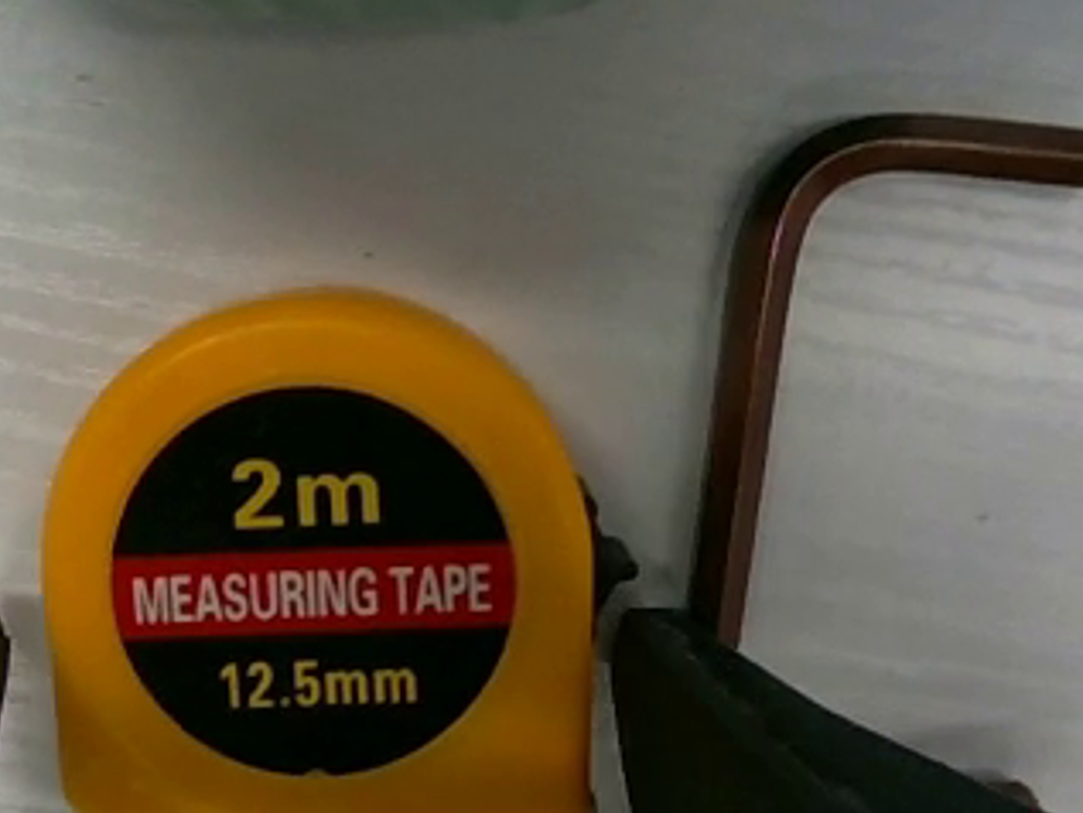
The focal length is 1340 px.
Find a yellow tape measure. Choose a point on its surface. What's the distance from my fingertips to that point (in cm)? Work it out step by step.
Where the fingertips would meet: at (309, 631), depth ≈ 14.9 cm
Yellow tape measure: at (322, 534), depth ≈ 13.2 cm
Ahead = object depth - fingertip depth = 13.2 - 14.9 = -1.7 cm
Right of the fingertips ≈ 0.2 cm
Down from the fingertips ≈ -1.1 cm
Distance = √(ahead² + right² + down²) = √((-1.7)² + 0.2² + (-1.1)²) = 2.0 cm
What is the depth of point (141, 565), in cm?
13.3
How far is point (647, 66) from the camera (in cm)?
13.9
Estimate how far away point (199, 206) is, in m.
0.145
